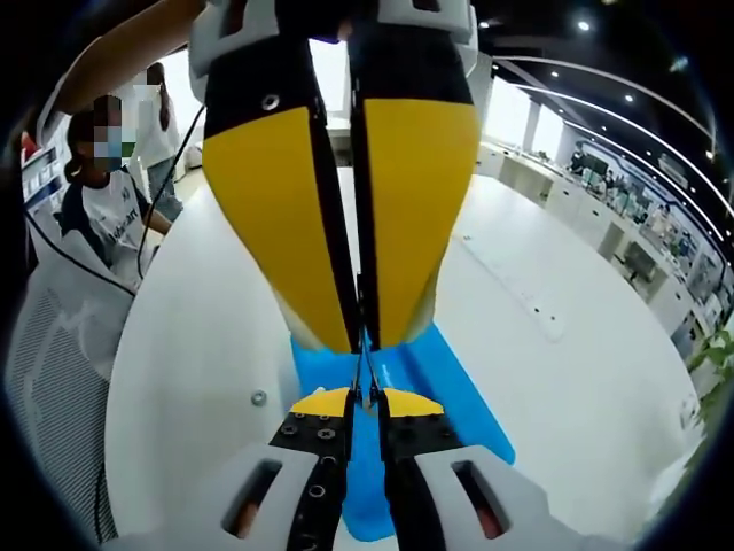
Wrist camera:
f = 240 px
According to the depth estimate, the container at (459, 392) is 17.2 cm from the camera.
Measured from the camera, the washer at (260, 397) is 18.6 cm away.
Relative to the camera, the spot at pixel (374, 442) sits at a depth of 16.7 cm.
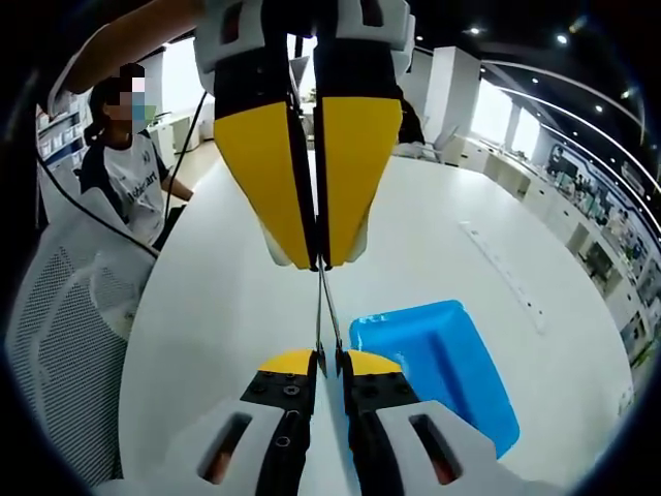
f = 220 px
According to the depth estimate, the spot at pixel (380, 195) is 47.0 cm from the camera.
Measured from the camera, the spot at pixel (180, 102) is 276.9 cm away.
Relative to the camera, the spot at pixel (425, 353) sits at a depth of 20.1 cm.
